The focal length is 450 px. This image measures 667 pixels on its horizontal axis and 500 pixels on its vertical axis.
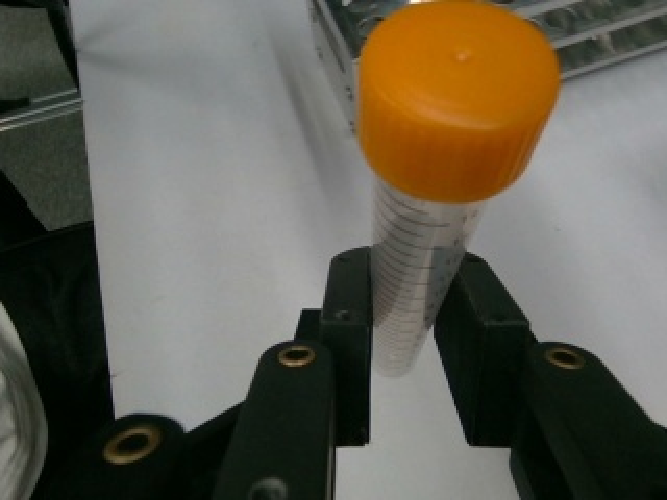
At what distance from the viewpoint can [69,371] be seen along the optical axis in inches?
14.57

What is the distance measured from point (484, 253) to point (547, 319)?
4.8cm

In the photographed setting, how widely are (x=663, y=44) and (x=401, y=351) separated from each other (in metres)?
0.316

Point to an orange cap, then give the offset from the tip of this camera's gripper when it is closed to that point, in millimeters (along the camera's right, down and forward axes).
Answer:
[459,98], offset (-5, -19, -75)

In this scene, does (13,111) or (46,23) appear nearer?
(13,111)

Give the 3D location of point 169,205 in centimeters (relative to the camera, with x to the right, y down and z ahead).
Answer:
(-10.1, -2.8, 28.7)

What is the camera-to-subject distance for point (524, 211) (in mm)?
258

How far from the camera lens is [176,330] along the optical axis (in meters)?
0.252

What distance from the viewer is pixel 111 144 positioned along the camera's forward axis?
0.312 meters

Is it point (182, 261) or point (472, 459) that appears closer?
point (472, 459)

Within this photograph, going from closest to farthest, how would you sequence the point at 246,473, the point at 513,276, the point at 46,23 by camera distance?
1. the point at 246,473
2. the point at 513,276
3. the point at 46,23

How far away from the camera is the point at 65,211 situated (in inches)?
43.76

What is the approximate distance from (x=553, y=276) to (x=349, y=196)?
0.124 m

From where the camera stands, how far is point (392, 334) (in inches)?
3.87

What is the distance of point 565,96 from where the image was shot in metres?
0.289

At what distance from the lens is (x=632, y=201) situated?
254 mm

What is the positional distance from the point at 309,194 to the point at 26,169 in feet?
3.877

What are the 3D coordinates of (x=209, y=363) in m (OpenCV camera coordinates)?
(-0.065, 0.060, 0.242)

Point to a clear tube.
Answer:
(428, 282)
